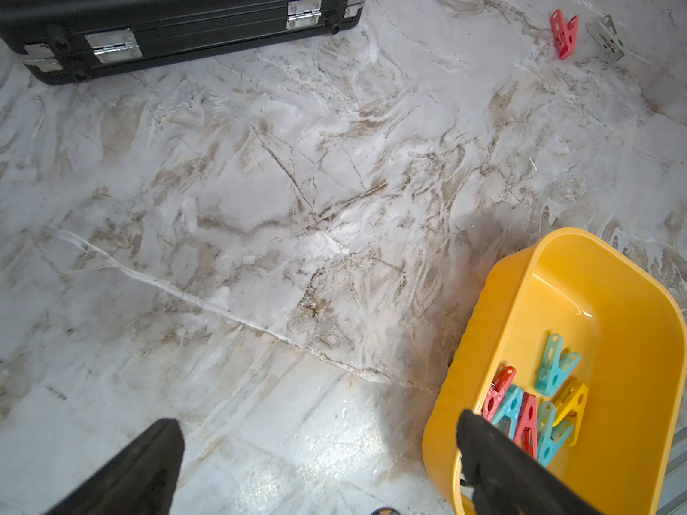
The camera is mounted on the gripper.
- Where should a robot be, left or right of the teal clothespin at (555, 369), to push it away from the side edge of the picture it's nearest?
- Right
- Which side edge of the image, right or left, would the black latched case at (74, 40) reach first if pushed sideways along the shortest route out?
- Left
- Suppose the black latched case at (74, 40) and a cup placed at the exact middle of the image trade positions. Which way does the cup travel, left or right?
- Left
